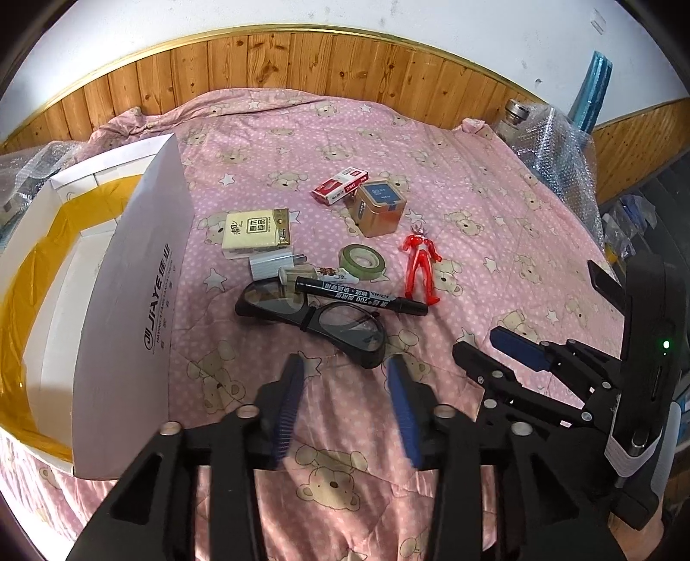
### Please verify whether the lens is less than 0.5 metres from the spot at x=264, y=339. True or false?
True

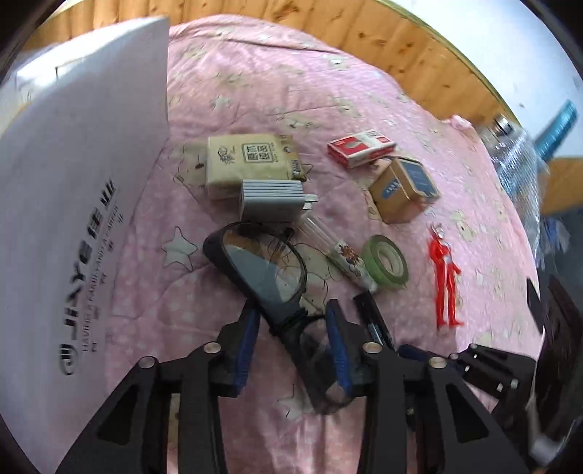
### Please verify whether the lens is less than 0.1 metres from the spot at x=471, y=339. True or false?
False

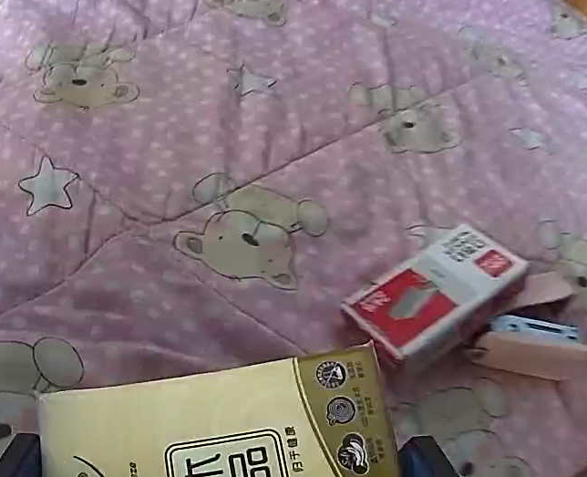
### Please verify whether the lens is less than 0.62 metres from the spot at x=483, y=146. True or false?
True

